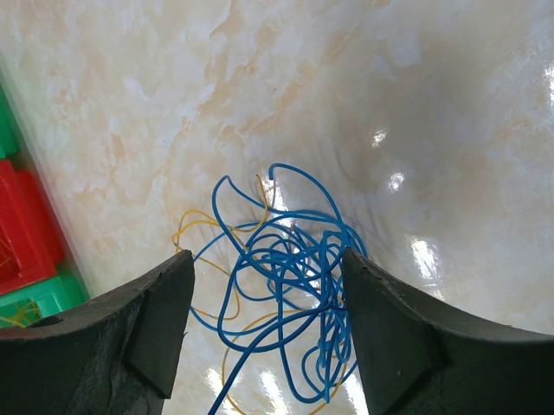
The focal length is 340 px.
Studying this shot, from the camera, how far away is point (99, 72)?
25.8 centimetres

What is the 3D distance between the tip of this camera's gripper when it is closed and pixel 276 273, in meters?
0.079

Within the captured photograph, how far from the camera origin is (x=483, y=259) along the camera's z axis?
162 mm

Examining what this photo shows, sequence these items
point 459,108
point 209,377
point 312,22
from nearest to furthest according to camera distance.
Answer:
1. point 459,108
2. point 312,22
3. point 209,377

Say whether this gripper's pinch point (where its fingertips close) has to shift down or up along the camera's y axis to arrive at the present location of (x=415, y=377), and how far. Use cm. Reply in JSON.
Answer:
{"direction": "down", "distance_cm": 1.7}

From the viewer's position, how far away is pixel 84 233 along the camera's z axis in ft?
1.095

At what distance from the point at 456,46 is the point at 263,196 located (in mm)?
127

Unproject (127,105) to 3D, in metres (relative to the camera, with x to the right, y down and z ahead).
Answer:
(-0.112, -0.079, 0.252)

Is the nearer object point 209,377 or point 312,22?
point 312,22

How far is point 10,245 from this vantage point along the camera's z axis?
1.050 feet

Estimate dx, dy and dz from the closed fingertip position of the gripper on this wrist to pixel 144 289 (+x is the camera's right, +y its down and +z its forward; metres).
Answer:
(-0.034, 0.002, -0.053)

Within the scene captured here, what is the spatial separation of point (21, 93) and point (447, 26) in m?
0.363

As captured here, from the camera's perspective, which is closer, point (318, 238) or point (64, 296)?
point (318, 238)

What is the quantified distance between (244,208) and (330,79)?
9.7 cm

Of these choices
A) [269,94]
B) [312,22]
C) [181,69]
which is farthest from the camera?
[181,69]

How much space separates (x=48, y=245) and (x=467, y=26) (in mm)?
384

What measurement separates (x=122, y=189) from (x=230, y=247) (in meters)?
0.115

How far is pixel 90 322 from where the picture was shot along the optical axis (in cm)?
7.2

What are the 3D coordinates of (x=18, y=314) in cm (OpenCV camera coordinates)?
(-26.3, 10.6, 34.1)

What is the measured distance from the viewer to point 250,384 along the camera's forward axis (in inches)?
10.78

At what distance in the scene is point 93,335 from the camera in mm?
64

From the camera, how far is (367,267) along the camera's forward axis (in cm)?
11.8

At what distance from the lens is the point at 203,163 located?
0.231 meters

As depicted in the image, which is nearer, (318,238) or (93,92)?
(318,238)

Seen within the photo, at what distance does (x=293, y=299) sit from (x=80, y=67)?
24.4 cm

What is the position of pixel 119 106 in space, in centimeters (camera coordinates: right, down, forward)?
(-12.0, -7.9, 25.7)

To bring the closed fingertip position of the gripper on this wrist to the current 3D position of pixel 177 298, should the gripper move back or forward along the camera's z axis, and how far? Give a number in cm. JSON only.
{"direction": "back", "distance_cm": 2.9}
